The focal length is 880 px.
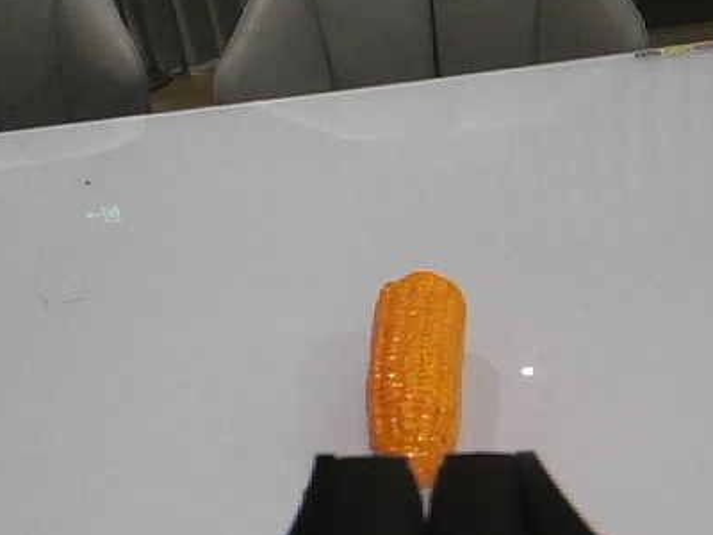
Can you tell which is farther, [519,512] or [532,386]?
[532,386]

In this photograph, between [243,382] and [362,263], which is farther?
[362,263]

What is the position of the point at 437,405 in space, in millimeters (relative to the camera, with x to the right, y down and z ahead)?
(33, 57, 359)

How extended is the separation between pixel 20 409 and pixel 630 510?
0.309 meters

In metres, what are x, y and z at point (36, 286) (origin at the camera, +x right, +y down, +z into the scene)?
(-0.210, 0.013, 0.596)

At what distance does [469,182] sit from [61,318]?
29.1cm

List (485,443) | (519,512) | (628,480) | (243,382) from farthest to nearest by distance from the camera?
(243,382) → (485,443) → (628,480) → (519,512)

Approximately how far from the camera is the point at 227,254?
23.33 inches

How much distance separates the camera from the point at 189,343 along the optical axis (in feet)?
1.640

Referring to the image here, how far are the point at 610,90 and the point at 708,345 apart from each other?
15.83 inches

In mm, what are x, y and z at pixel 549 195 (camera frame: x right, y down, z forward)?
(132, -49, 594)

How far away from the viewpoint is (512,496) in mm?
107

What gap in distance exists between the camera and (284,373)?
458mm

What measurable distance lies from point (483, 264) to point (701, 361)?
0.152m

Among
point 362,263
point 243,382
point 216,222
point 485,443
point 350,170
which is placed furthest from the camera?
point 350,170

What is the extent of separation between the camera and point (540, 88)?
0.798 meters

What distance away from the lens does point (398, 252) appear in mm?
556

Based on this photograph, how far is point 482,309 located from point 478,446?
0.114 m

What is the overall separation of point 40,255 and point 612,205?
39.8 centimetres

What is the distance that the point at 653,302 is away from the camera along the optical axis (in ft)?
1.506

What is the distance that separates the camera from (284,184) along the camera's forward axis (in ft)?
2.259

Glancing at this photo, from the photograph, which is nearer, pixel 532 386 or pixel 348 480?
pixel 348 480

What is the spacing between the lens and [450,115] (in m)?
0.772
